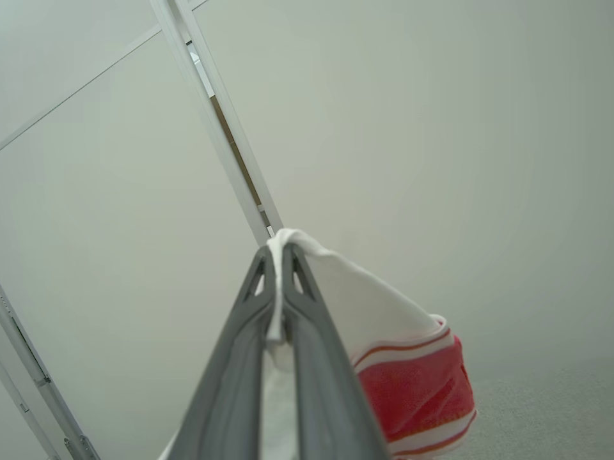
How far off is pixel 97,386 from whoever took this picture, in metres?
0.979m
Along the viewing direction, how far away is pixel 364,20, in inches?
26.9in
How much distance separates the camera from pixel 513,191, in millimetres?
706mm
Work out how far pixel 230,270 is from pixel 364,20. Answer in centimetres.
66.6cm
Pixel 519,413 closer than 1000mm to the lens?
Yes
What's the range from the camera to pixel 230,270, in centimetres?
83.4cm
